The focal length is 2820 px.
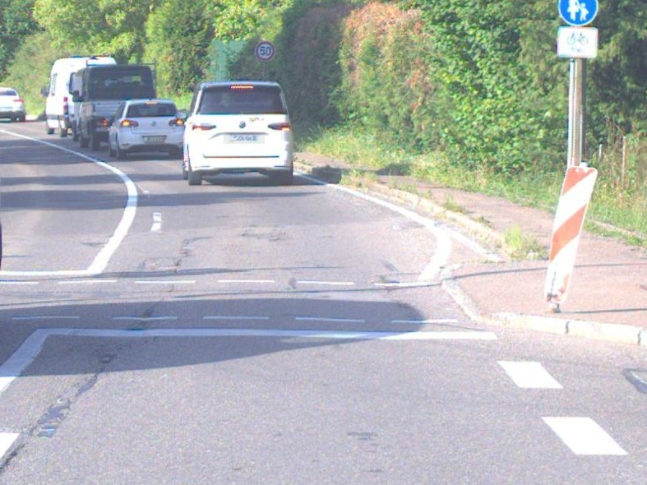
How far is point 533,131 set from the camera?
49.3 metres

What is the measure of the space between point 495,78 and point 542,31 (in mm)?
2426

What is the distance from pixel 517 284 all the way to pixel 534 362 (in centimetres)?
638

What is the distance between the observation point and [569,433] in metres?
13.5

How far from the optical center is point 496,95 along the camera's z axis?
50313 mm

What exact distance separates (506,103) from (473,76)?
1081 mm

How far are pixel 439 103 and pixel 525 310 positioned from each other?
3852 centimetres

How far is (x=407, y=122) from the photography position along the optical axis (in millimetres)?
63881

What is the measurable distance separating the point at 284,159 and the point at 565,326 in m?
31.2

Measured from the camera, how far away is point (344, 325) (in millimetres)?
19651

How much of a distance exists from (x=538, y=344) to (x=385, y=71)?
48148 mm

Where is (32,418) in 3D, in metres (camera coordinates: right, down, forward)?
(-1.44, 0.87, 13.95)

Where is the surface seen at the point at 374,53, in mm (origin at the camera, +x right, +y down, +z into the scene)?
(1237, -4596, 68668)

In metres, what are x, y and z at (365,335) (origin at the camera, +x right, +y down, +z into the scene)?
(0.28, 0.62, 18.96)

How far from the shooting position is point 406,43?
63.8 metres

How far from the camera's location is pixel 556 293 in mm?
22494

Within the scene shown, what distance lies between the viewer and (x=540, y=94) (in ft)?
157

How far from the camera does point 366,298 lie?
22.8 metres
